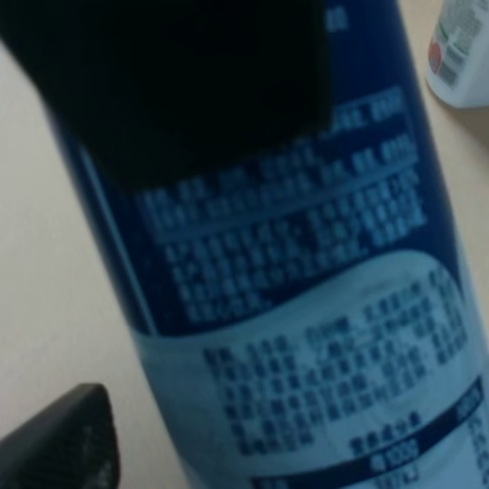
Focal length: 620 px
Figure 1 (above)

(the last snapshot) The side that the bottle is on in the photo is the right.
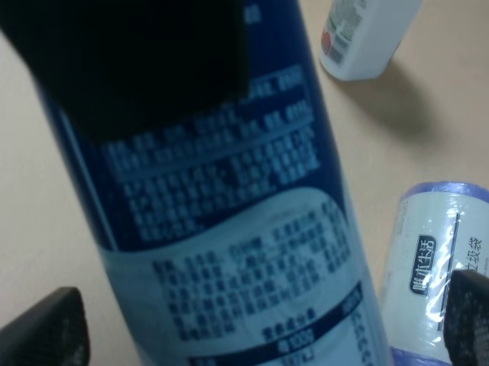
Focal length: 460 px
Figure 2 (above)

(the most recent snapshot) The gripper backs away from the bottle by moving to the left.
